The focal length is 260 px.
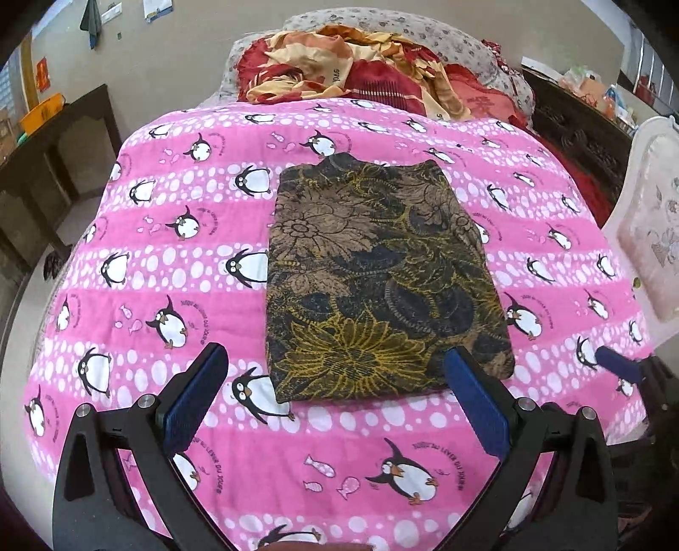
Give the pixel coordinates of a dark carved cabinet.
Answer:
(581, 135)

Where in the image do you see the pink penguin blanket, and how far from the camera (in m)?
[170, 255], 0.271 m

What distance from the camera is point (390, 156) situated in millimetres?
351

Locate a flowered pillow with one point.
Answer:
(425, 29)

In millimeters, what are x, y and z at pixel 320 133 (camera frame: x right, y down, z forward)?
(-22, -223, 363)

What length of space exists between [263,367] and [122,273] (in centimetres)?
22.4

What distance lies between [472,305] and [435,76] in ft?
2.88

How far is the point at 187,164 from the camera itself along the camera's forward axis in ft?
1.09

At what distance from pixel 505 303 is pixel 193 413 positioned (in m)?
0.30

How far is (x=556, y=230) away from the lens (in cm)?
32.6

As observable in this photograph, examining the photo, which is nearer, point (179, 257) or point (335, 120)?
point (179, 257)

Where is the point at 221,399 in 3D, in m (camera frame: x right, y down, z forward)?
(-0.097, 0.105, 0.192)

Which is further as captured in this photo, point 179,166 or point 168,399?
point 179,166

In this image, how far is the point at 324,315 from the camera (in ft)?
0.69

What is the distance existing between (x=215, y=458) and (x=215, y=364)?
138mm

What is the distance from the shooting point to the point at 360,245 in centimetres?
24.8

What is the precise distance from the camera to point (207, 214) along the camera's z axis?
313 millimetres

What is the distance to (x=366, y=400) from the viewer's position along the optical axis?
196 mm

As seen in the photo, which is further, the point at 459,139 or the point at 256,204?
the point at 459,139

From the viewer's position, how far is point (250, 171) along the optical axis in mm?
340
